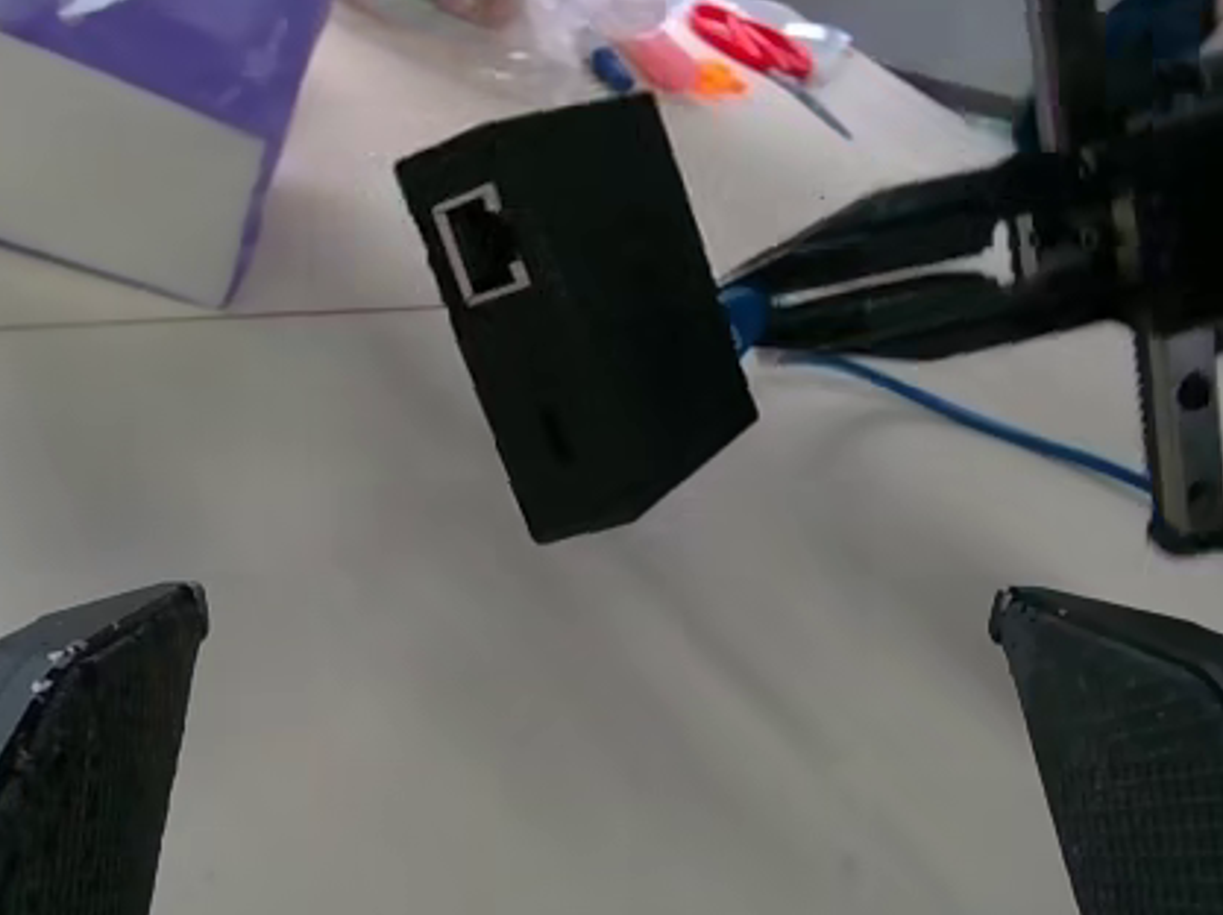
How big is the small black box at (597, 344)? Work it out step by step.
True size ≈ 6.4 cm
Edge pixels: (519, 118), (653, 503)
Apparent size = √((653 − 519)² + (503 − 118)²) = 408 px
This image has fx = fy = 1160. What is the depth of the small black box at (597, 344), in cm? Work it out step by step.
Depth = focal length × true size / apparent size = 1160 × 6.4 / 408 = 18.2 cm
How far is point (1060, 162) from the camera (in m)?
0.194
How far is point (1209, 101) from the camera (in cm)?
19.7
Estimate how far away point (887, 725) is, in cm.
24.3
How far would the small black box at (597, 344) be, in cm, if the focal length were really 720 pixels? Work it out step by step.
Depth = focal length × true size / apparent size = 720 × 6.4 / 408 = 11.3 cm
